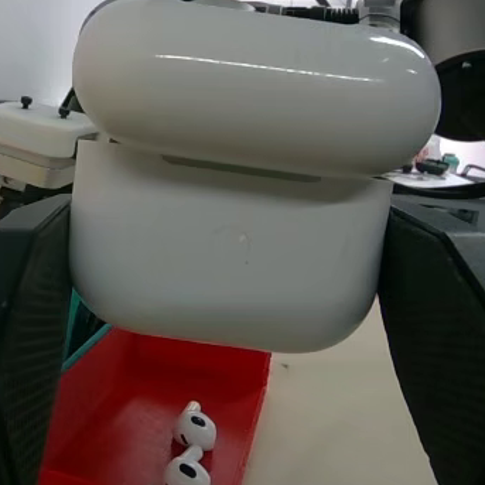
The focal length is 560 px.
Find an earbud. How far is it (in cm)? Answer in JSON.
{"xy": [187, 480], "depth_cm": 21.4}
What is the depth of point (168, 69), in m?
0.074
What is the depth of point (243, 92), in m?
0.074
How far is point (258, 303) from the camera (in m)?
0.085
